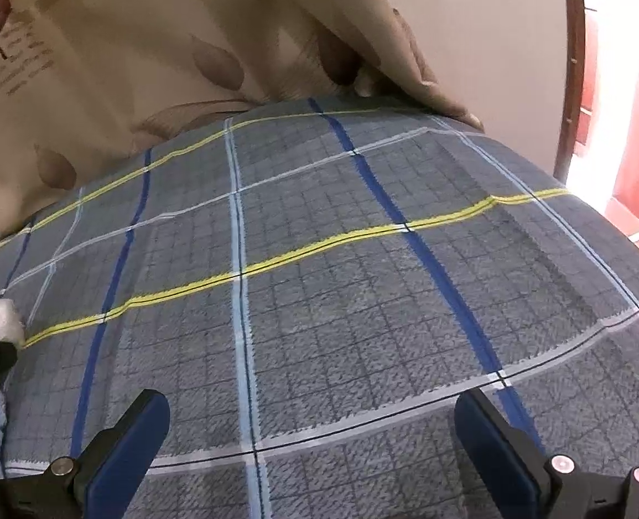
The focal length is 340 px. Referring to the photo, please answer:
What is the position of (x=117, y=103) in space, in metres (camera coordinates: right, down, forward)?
(-0.248, -0.202, 0.339)

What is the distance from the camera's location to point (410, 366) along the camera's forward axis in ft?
0.434

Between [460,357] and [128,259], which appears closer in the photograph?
[460,357]

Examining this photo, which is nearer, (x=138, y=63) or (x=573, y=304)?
(x=573, y=304)

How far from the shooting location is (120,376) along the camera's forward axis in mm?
155

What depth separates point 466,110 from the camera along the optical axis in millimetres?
337

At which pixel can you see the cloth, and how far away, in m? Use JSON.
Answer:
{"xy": [369, 305], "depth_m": 0.161}

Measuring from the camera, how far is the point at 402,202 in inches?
8.70

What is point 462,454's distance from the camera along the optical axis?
9.9 cm

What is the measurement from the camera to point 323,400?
12.9cm

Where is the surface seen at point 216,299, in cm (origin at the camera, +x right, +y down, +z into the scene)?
(-5.9, 2.2, 18.7)

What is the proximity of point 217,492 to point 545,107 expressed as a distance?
74.1 cm

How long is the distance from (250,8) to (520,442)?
44.4cm

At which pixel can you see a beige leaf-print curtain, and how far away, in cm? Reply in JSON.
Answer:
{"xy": [93, 56], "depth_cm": 28.7}

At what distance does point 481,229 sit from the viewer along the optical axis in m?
0.188

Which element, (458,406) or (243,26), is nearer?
(458,406)

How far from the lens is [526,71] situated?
0.460m

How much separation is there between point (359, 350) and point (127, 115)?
0.405m

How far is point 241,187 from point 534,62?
56.9 cm
